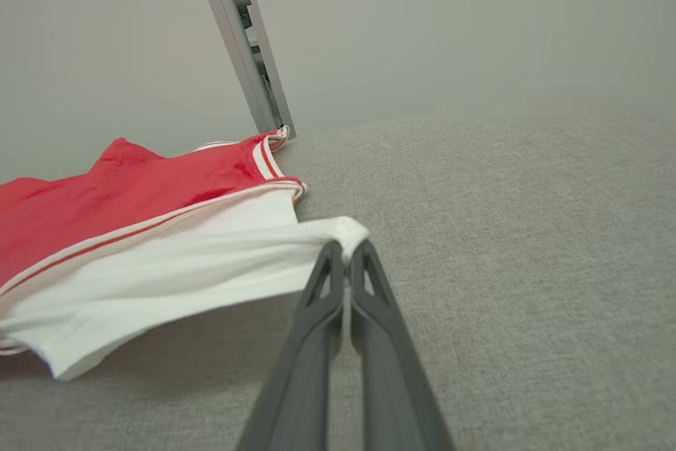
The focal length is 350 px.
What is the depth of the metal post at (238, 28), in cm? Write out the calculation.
Real size ≈ 6.9 cm
Edges: (221, 35), (262, 21)
Size in the image = √((262 − 221)² + (35 − 21)²) = 43 px
Distance from the camera = focal length × real size / size in the image = 350 × 6.9 / 43 = 56.2 cm
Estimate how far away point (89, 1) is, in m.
0.521
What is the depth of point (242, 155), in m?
0.309
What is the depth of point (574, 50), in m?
0.590
